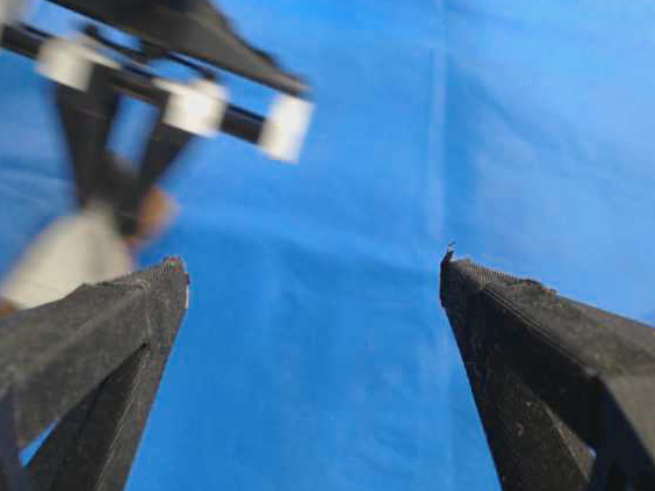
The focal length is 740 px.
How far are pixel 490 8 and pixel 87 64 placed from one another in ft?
1.174

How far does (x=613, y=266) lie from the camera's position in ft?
1.410

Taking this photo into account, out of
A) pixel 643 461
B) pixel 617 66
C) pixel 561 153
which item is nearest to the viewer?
pixel 643 461

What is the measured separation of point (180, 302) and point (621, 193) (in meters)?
0.373

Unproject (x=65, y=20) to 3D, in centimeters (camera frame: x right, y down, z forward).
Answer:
(-16.2, -13.9, 45.1)

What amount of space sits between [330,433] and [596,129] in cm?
28.2

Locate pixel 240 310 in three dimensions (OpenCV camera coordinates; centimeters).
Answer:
(-4.3, 3.3, 37.0)

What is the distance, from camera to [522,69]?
511 millimetres

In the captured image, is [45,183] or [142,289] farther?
[45,183]

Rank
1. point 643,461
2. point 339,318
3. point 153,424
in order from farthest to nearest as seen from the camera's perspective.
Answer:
point 339,318, point 153,424, point 643,461

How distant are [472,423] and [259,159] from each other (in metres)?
0.185

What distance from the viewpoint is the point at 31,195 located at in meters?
0.382

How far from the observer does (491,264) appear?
16.31 inches

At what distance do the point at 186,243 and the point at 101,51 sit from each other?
133 millimetres

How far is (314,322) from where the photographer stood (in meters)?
0.374

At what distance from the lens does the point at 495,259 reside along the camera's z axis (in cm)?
41.6

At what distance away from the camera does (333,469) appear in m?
0.336

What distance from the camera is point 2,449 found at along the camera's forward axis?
0.292ft

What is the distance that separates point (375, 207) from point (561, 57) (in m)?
0.207

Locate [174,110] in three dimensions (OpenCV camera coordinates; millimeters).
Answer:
(-58, -51, 280)

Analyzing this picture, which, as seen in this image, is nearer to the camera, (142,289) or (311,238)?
(142,289)

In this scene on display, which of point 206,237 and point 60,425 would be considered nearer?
point 60,425

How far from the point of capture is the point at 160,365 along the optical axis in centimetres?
14.9
